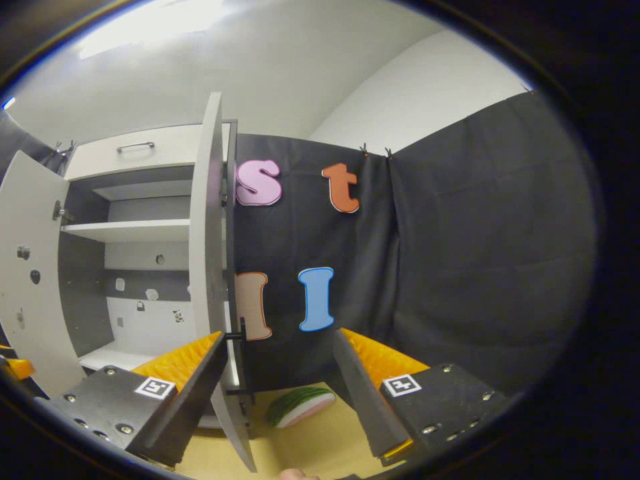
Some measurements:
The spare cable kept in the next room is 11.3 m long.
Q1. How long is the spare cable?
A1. The spare cable is 11.3 m long.

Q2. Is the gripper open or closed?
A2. The gripper is open.

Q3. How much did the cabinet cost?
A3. Can't tell from the photo.

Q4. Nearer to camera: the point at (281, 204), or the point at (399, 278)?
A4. The point at (281, 204).

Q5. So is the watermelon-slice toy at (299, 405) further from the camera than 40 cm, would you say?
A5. Yes.

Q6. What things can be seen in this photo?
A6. There is a cabinet with open doors, colourful letter shapes on black cloth, a green and pink object on the floor, and two gripper jaws.

